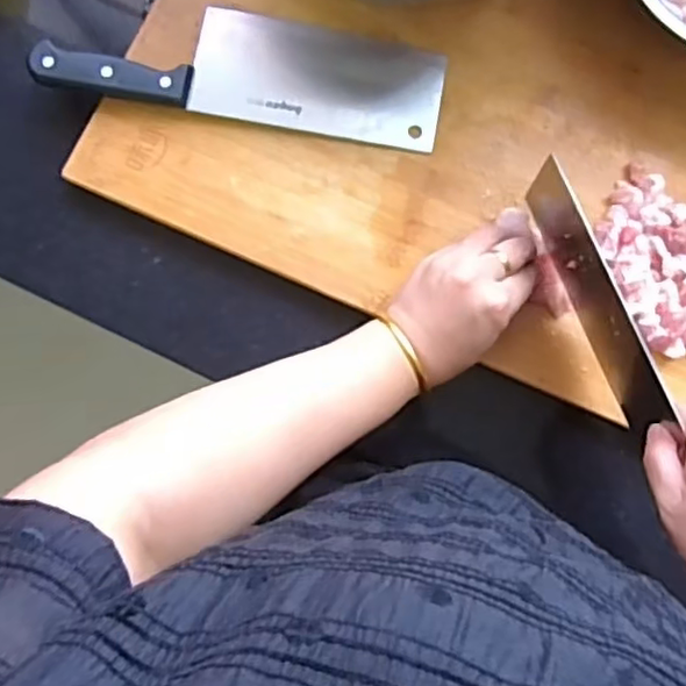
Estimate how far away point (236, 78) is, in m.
0.481
